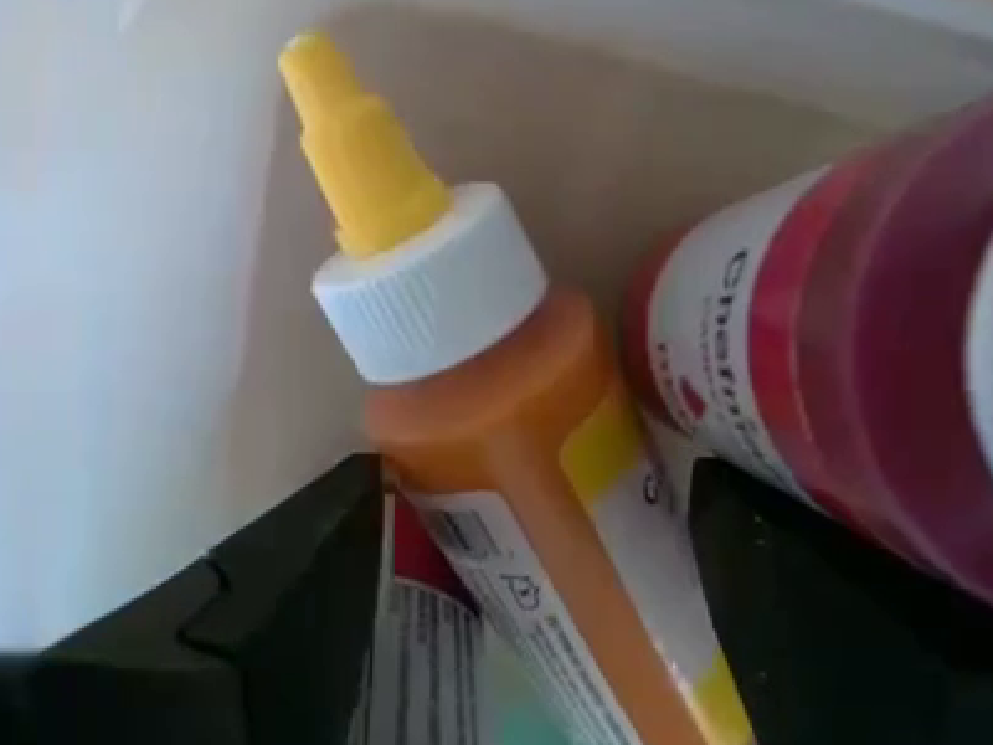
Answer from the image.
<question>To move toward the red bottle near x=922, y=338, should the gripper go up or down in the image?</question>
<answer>up</answer>
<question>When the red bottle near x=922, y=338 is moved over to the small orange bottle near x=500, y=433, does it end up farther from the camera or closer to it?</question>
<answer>farther</answer>
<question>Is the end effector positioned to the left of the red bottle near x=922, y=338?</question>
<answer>yes</answer>
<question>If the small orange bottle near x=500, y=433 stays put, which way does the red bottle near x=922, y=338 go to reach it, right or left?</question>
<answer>left</answer>
